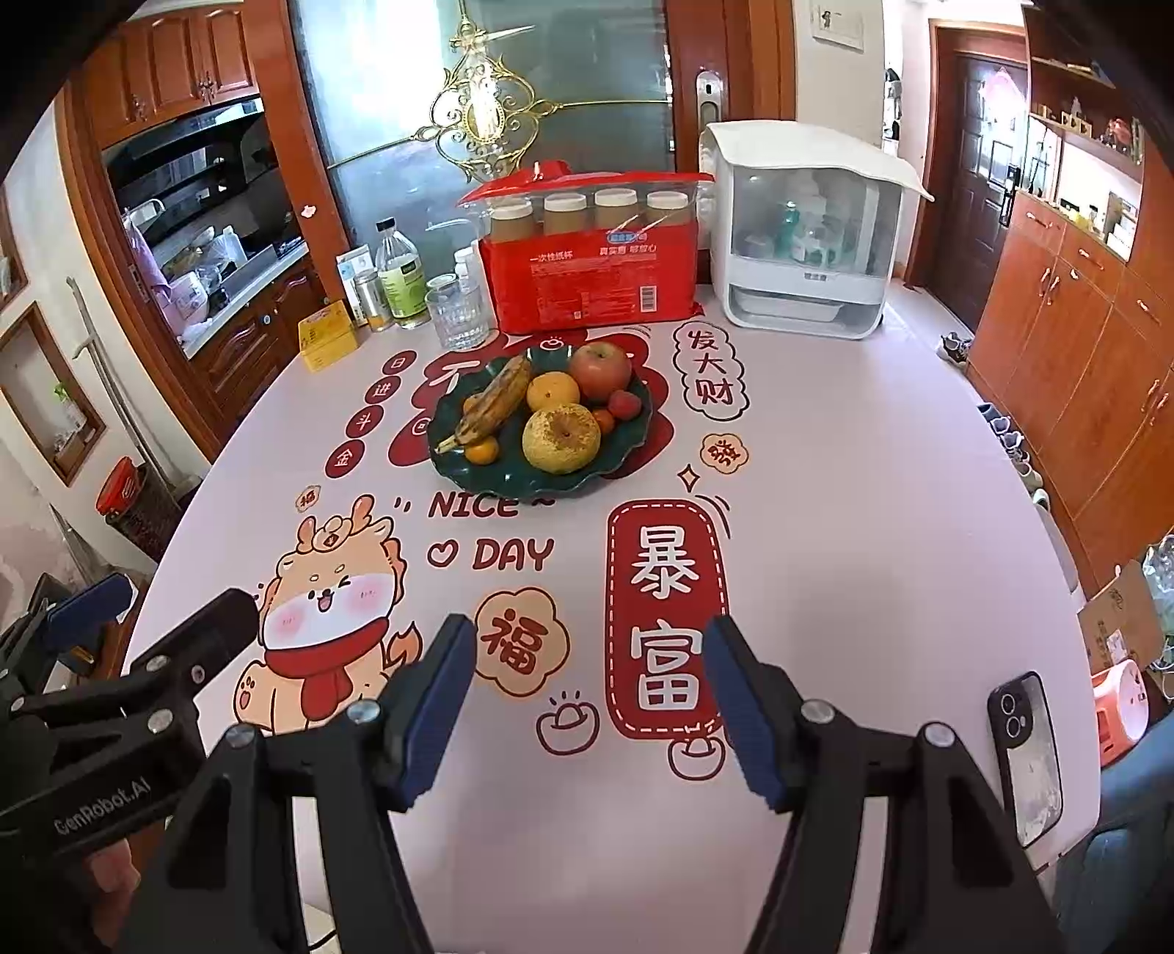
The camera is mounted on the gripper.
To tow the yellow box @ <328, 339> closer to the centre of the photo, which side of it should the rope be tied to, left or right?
right
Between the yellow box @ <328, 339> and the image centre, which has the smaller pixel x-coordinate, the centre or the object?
the object
